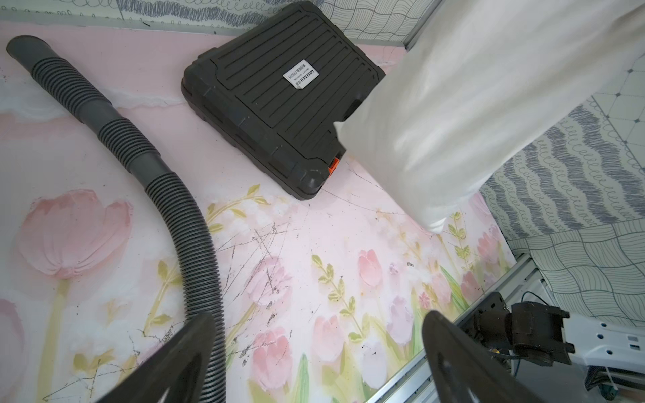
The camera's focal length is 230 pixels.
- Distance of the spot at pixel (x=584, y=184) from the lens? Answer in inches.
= 20.9
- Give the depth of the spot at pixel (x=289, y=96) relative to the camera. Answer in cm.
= 40.1
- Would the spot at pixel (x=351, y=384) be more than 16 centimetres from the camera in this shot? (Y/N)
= Y
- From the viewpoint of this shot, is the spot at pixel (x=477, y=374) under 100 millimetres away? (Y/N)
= Y
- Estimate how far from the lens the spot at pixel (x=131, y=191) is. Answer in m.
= 0.333
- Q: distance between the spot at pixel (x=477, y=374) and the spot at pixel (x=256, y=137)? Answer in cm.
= 35.2
